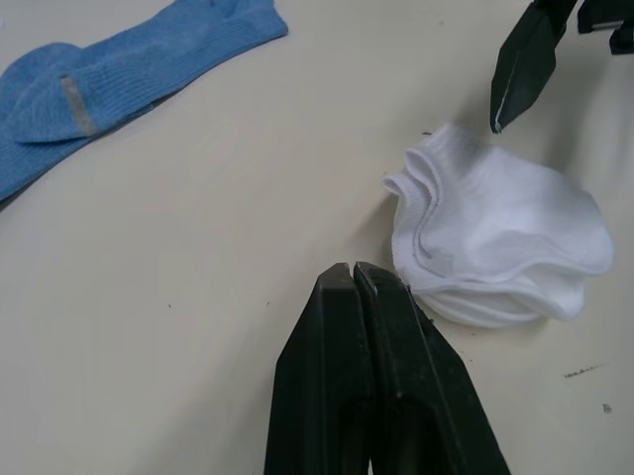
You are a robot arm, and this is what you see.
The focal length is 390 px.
Give me the difference in range between point (611, 113) and point (481, 187), the first being farther. Roughly is fine. -> The difference in camera distance, point (611, 113) minus point (481, 187), is 97 mm.
Let me know the depth of point (49, 117). Roughly is fine. -> The range from the camera to point (49, 117) is 253 mm.
For the log: distance between point (611, 113) and point (481, 187)? Roughly is fine. -> The distance separating point (611, 113) and point (481, 187) is roughly 173 mm.
